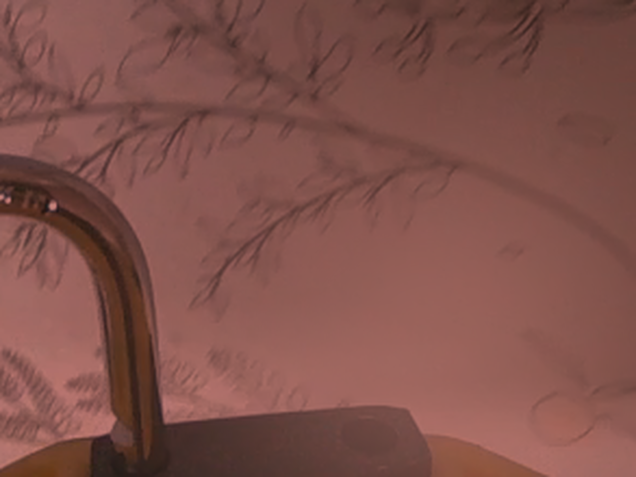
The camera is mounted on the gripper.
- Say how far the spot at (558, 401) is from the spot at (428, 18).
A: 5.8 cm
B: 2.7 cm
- A
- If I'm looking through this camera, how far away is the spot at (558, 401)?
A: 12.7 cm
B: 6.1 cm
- A
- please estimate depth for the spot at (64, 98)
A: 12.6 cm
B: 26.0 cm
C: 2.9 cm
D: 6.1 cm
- A
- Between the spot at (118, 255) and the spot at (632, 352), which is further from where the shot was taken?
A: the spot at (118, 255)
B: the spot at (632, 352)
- B
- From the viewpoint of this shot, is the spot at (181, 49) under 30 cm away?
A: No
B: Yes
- B
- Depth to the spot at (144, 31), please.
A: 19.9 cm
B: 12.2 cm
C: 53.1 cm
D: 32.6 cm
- B
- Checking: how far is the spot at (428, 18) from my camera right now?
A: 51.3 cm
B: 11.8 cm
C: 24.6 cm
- B
